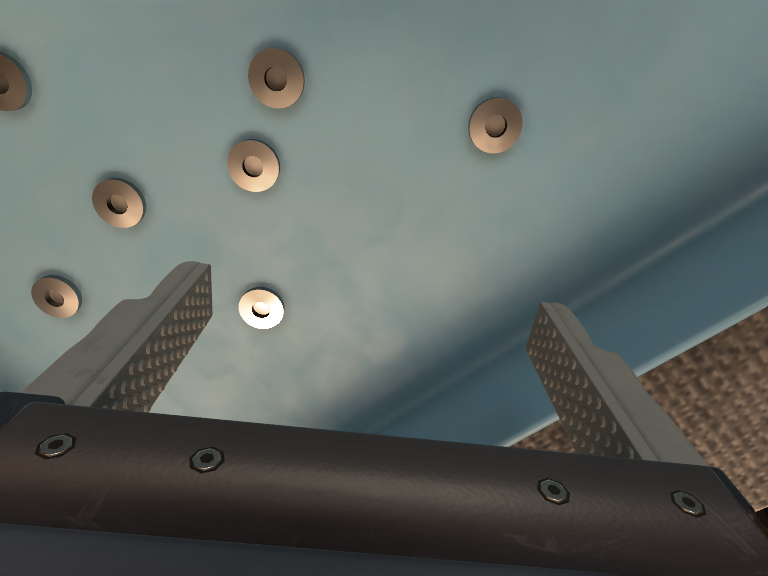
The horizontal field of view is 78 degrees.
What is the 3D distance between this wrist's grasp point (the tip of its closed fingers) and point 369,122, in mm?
100

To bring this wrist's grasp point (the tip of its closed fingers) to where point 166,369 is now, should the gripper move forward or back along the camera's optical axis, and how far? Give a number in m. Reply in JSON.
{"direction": "back", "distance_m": 0.037}

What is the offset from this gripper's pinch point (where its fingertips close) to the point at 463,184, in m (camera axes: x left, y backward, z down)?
(-0.042, -0.068, -0.057)

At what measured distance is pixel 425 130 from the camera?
22.1cm

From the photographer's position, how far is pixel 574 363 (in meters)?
0.131

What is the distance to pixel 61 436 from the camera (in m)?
0.067

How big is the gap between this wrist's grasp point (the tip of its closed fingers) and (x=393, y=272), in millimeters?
90

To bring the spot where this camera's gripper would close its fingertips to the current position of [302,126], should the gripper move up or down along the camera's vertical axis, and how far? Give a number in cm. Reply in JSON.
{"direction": "up", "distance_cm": 8.2}

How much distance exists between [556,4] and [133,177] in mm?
206

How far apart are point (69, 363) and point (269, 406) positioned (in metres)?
0.198

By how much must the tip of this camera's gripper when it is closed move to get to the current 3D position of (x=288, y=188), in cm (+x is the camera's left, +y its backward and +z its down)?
(4.4, -6.8, -5.6)

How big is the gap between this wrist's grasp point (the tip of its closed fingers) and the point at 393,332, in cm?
10.6

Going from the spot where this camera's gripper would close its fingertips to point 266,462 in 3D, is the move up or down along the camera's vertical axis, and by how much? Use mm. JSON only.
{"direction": "down", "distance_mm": 18}

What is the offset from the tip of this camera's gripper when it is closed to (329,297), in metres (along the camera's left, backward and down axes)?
(0.027, -0.094, -0.002)

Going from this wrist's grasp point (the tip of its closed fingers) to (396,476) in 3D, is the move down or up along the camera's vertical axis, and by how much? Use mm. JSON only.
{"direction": "down", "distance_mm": 20}

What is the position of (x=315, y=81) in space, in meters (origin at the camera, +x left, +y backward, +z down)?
(0.030, -0.211, -0.092)

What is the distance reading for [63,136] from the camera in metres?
0.221

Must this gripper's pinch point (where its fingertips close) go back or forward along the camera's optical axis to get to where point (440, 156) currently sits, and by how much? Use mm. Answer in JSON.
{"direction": "forward", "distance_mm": 62}

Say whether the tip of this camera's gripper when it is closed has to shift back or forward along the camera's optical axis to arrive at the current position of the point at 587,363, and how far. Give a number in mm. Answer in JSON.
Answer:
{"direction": "back", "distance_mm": 35}

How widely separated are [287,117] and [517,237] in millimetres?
127
